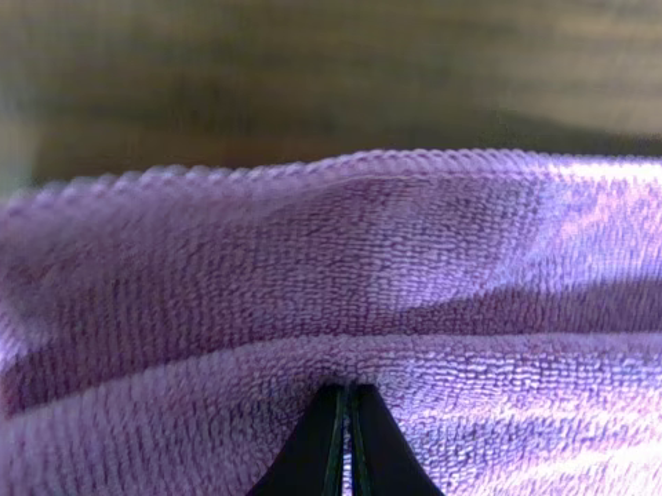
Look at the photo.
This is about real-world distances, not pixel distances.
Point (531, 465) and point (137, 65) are 4.7 inches apart.
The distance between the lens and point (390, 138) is 3.3 inches.
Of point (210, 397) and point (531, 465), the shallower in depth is point (210, 397).
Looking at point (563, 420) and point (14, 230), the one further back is point (563, 420).
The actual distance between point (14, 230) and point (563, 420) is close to 4.6 inches.
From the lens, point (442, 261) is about 3.4 inches away.
